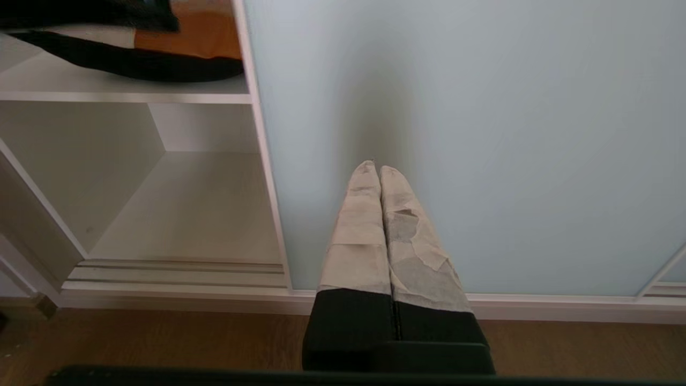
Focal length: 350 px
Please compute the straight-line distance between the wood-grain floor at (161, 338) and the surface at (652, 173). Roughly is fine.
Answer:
Approximately 104 cm.
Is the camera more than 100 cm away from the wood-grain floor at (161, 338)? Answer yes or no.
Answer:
no
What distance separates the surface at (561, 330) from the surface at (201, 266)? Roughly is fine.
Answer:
Somewhere around 90 cm.
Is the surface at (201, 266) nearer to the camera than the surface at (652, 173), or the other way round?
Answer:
The surface at (652, 173).
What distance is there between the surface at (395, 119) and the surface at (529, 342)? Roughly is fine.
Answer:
Looks like 67 cm.
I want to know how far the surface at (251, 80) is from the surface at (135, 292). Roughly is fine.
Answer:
Roughly 62 cm in a straight line.
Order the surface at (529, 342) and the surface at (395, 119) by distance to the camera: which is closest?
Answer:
Looks like the surface at (395, 119).
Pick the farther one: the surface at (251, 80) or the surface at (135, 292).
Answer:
Probably the surface at (135, 292).
